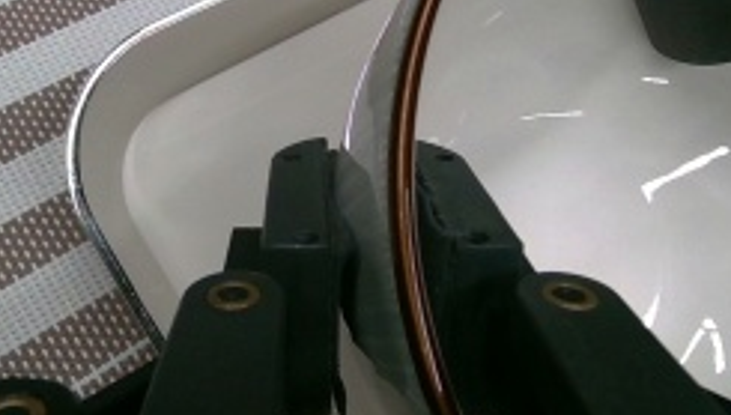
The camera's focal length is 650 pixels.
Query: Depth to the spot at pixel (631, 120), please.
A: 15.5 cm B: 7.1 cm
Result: A
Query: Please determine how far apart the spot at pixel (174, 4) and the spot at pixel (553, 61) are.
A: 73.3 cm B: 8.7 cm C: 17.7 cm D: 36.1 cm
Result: B
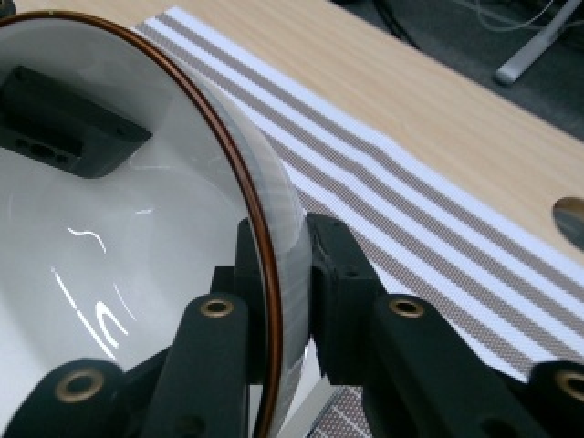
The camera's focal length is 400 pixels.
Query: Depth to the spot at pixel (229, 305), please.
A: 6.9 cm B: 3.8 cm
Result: A
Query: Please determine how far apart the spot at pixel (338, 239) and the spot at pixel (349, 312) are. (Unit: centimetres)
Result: 2.1 cm
